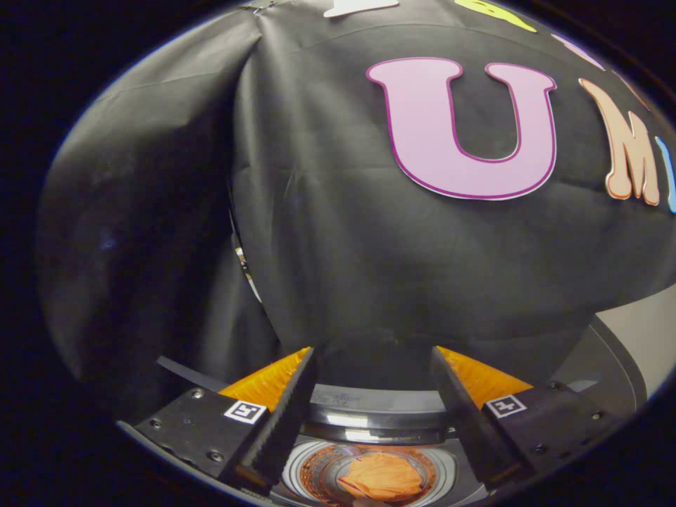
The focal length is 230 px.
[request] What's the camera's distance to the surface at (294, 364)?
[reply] About 12.5 cm from the camera.
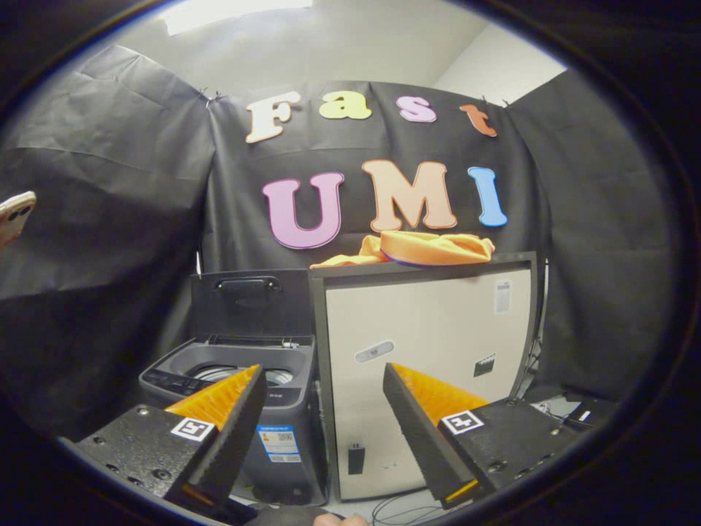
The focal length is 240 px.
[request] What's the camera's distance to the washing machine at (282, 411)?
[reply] About 29.3 cm from the camera.
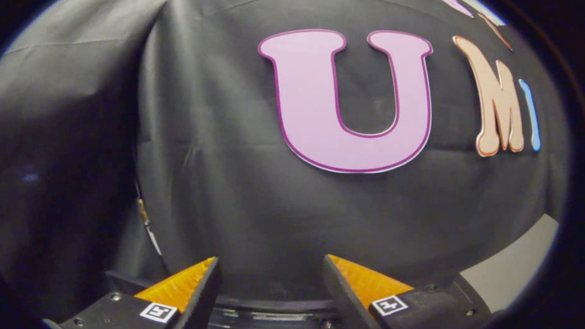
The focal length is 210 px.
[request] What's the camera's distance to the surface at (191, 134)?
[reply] About 32.7 cm from the camera.
